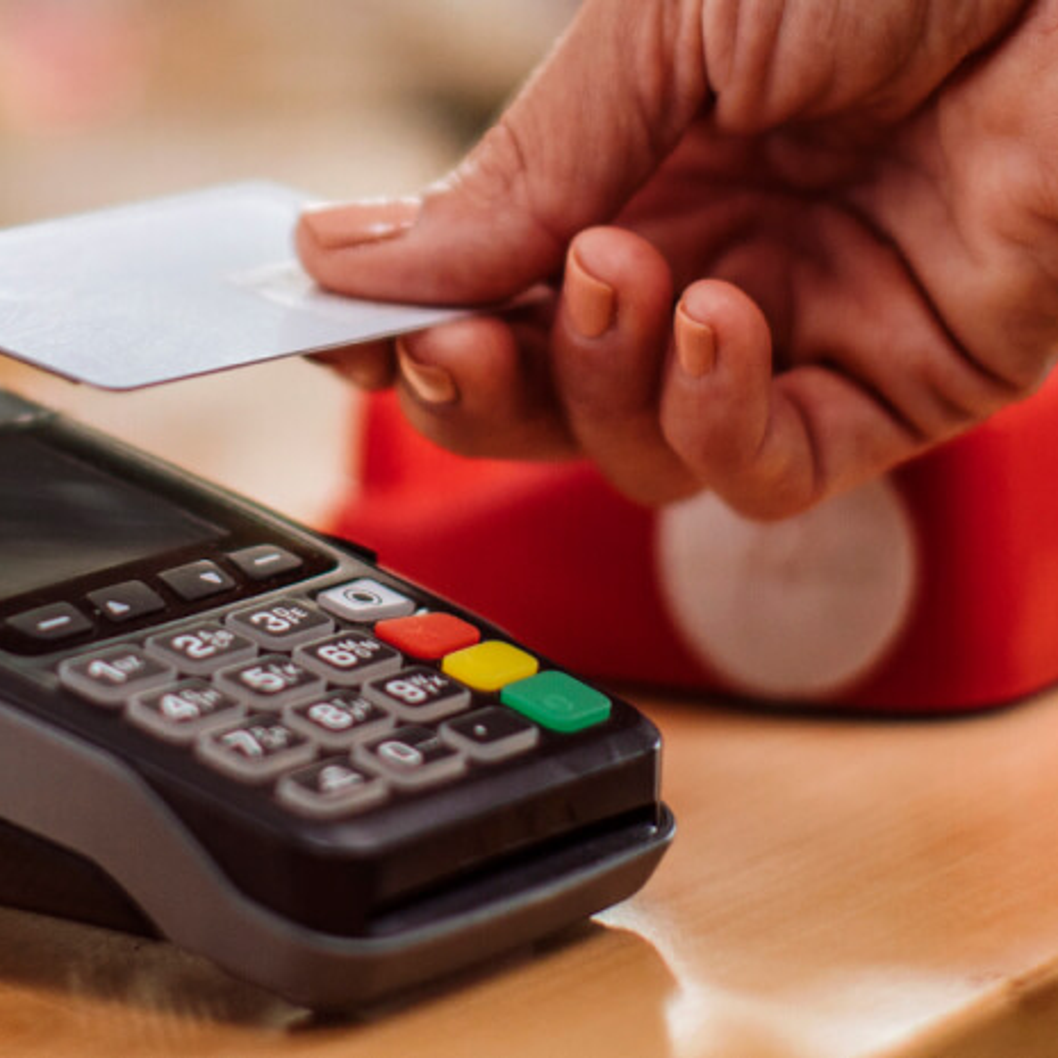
Q: Report the longest visible dimension of the keypad @ x=333, y=692. I need it in millimetres. No need to be exact. Answer in a sentence.
A: The estimated length of the keypad @ x=333, y=692 is 60 mm.
Q: Who is nearer to the camera, the payment terminal @ x=10, y=697 or the red object @ x=802, y=583? Answer in a sentence.
A: Of the payment terminal @ x=10, y=697 and the red object @ x=802, y=583, the camera is closer to the payment terminal.
Q: Looking at this photo, is the keypad @ x=333, y=692 or the credit card @ x=137, y=292 farther from where the picture was taken? Answer in a sentence.
A: Between the keypad @ x=333, y=692 and the credit card @ x=137, y=292, the more distant from the lens is the credit card.
Q: Give me the direct distance from the credit card @ x=137, y=292 to the keypad @ x=333, y=692. I need it in millimetres. No need to be exact. Answer in a sentence.
A: The credit card @ x=137, y=292 and the keypad @ x=333, y=692 sit about 76 mm from each other.
